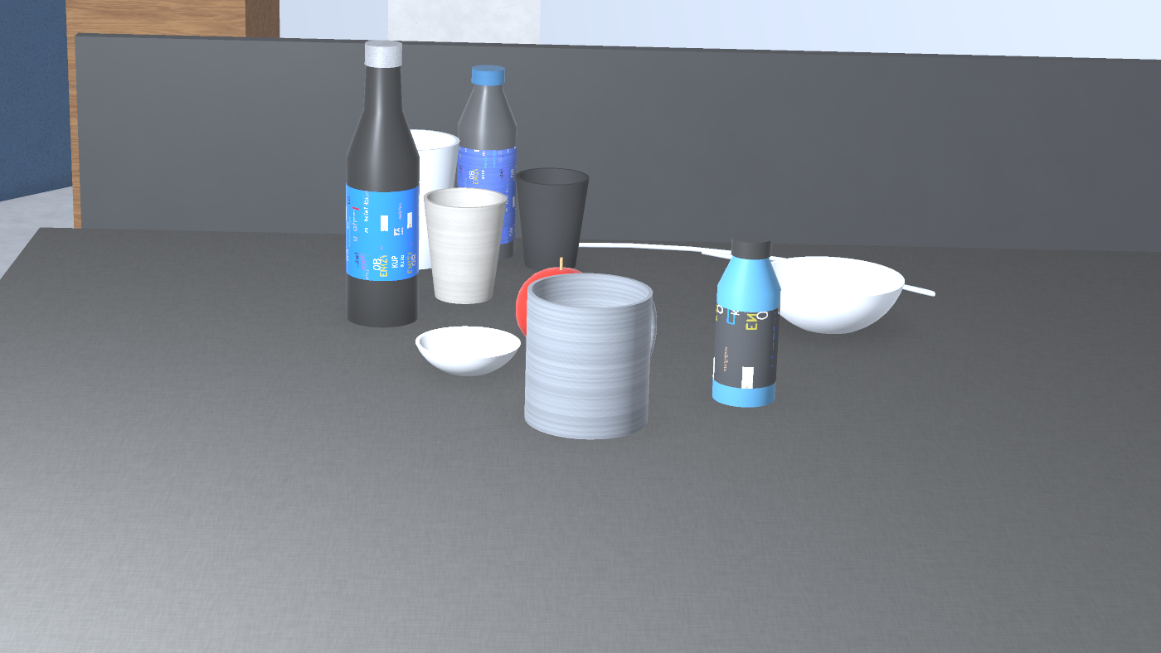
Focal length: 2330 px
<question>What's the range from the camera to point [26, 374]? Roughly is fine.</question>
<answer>6 feet</answer>
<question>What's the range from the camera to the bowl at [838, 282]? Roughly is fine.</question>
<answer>7 feet</answer>
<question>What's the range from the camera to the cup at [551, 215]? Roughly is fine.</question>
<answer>7 feet</answer>
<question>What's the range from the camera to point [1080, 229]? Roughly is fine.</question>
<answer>8 feet</answer>
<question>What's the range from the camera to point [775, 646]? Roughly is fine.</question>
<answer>4 feet</answer>
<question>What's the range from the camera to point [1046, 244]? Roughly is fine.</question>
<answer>8 feet</answer>
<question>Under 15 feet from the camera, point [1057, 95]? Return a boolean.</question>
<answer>true</answer>
